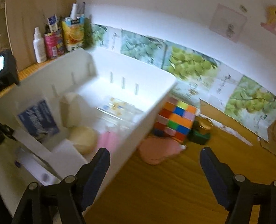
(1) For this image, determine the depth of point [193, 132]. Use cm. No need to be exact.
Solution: 25 cm
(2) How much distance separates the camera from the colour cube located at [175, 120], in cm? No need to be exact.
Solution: 22 cm
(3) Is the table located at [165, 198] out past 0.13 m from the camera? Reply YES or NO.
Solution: YES
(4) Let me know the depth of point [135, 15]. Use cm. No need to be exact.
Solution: 35 cm
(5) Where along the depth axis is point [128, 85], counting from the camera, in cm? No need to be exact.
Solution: 33 cm
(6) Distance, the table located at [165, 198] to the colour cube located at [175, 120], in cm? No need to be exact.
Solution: 12 cm
